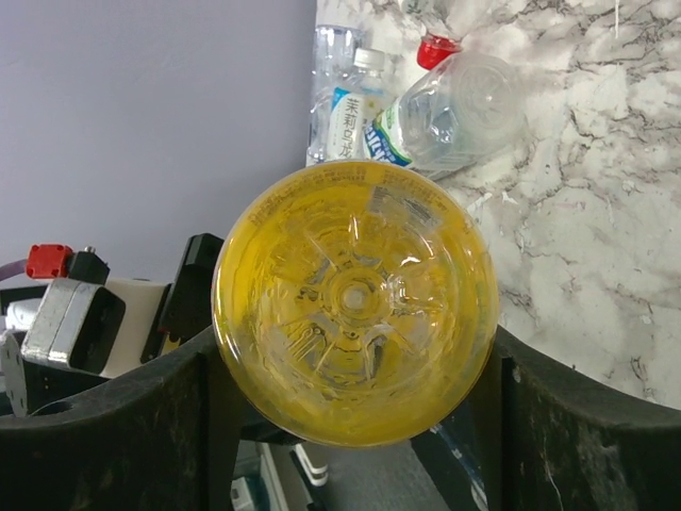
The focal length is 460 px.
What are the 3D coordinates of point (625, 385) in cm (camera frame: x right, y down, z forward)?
(16.5, 7.6, 25.3)

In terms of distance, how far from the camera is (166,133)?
2.412 feet

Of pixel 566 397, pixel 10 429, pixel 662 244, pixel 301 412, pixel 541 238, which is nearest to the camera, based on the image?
pixel 10 429

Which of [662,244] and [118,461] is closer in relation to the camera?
[118,461]

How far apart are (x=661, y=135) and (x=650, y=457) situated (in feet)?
0.776

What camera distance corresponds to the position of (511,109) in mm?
303

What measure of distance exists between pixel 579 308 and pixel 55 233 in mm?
753

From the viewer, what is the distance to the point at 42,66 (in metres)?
0.649

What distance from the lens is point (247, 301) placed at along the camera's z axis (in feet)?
0.350

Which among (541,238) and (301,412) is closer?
(301,412)

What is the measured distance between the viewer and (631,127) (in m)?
0.239

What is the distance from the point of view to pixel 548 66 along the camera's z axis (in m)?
0.289

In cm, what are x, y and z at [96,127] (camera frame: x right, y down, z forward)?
(-35.5, -18.7, 70.0)

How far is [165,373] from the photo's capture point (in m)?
0.093

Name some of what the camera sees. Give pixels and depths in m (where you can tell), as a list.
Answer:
- yellow bottle (354,301): 0.107 m
- red cap (435,51)

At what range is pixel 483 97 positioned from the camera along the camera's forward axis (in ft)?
0.970

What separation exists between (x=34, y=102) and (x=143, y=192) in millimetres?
180

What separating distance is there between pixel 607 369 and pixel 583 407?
236 millimetres
